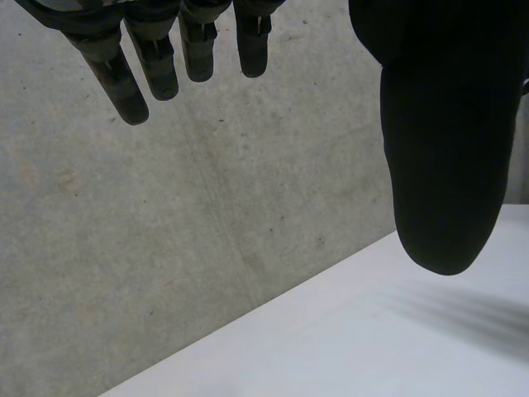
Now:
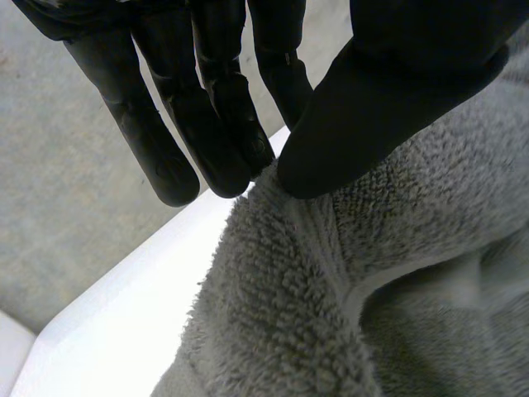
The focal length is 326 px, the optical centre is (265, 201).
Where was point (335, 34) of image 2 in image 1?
[361, 209]
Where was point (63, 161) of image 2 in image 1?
[82, 278]
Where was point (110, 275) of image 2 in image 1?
out of view
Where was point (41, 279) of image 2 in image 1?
out of view
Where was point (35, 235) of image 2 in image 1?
[22, 350]
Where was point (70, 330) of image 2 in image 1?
out of view
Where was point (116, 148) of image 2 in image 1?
[138, 275]
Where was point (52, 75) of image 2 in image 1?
[105, 199]
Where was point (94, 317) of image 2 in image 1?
out of view
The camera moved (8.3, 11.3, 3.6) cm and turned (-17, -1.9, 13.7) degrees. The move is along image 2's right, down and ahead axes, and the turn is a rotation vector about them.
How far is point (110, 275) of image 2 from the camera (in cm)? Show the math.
Match in image 1: out of view, so can't triangulate
Depth ≈ 65.9 cm
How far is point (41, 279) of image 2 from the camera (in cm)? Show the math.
Match in image 1: out of view, so can't triangulate
Depth ≈ 64.4 cm
